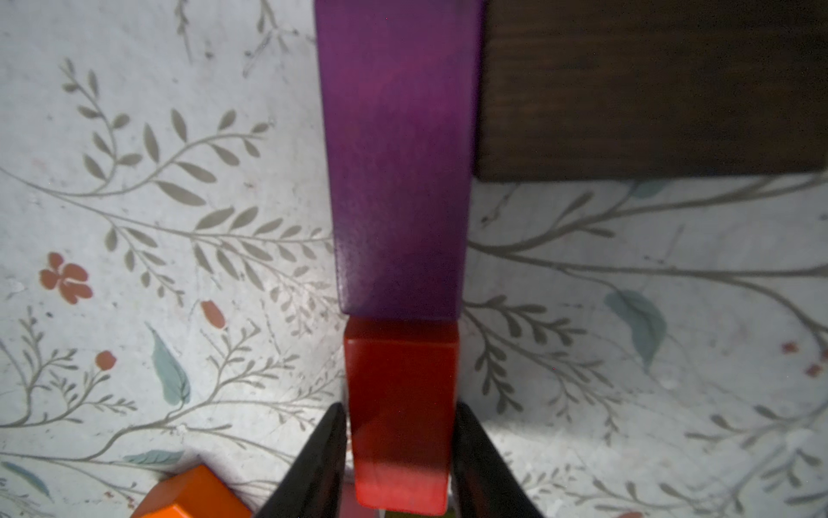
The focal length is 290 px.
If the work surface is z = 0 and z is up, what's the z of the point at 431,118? 1.5 centimeters.
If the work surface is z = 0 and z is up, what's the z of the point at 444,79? 1.5 centimeters.
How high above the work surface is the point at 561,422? 0.0 centimeters.
